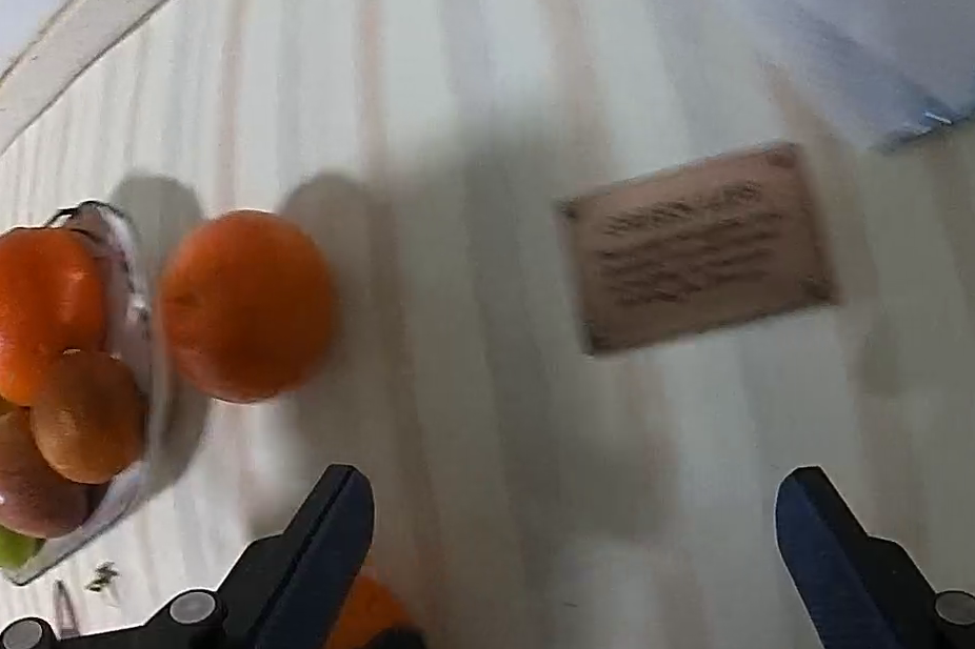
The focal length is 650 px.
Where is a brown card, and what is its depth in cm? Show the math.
Pixel: (699, 248)
Edges: (574, 278), (821, 219)
Size in the image = sqrt((821 - 574)**2 + (278 - 219)**2) = 254 px
Actual size ~ 7.3 cm
Distance from the camera = focal length * actual size / size in the image = 650 * 7.3 / 254 = 18.7 cm
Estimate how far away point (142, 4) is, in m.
0.29
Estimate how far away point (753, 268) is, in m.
0.18
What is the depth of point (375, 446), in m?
0.21
